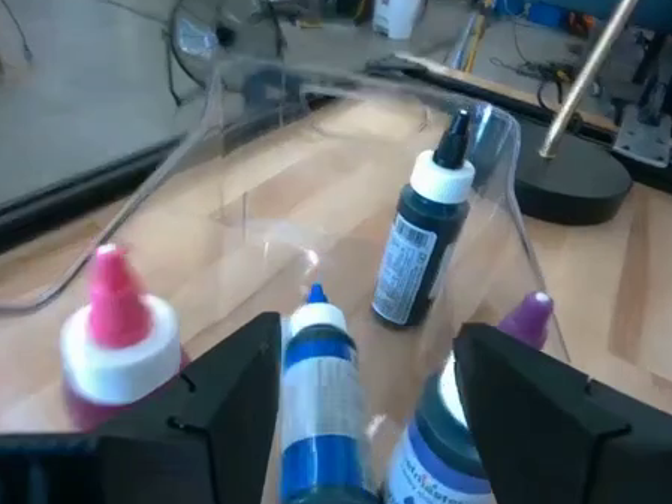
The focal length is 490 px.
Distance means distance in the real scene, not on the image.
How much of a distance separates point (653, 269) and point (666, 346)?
0.089 meters

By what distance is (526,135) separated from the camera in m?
0.496

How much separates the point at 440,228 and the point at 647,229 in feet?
0.939

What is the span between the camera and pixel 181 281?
0.287 meters

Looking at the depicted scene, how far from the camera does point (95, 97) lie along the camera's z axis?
2.331 m

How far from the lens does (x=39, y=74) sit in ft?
7.967

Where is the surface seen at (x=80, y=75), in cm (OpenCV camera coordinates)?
(-133.5, -92.1, 249.1)

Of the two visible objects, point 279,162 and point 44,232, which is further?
point 279,162

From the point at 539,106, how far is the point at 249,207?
0.392 m

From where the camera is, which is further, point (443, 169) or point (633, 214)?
point (633, 214)

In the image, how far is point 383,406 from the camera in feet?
0.793

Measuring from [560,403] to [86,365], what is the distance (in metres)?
0.131

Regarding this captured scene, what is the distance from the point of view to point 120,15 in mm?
3218

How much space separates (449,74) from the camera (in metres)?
0.639

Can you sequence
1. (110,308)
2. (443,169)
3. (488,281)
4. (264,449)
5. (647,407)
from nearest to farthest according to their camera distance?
(647,407)
(264,449)
(110,308)
(443,169)
(488,281)

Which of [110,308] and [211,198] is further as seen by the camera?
[211,198]

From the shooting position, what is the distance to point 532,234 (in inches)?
15.63

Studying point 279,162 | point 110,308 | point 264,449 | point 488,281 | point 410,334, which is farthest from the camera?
point 279,162

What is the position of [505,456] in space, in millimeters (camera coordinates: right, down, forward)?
(29, 35, 82)

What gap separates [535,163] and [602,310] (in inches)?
6.55

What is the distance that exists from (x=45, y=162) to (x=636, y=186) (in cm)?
199.5

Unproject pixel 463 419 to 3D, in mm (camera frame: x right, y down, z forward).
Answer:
(37, 49, 142)

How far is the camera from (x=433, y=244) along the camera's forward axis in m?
0.252
